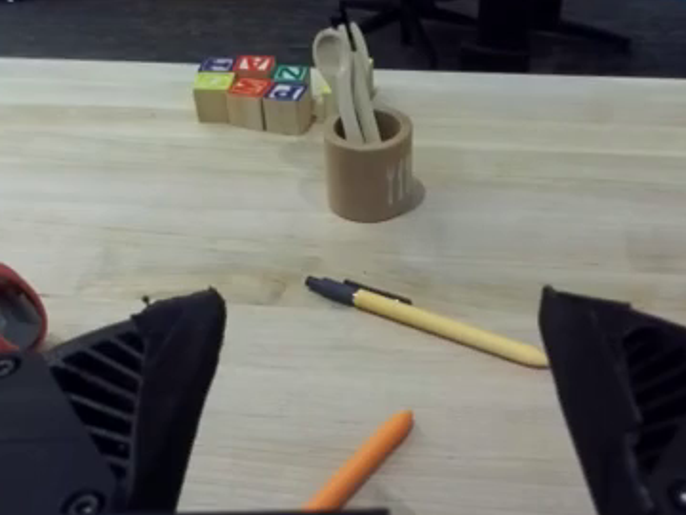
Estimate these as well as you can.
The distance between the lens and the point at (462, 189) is 49.0 centimetres.
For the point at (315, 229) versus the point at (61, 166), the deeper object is the point at (61, 166).
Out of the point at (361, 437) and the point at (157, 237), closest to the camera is the point at (361, 437).
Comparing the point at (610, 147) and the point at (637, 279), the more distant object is the point at (610, 147).
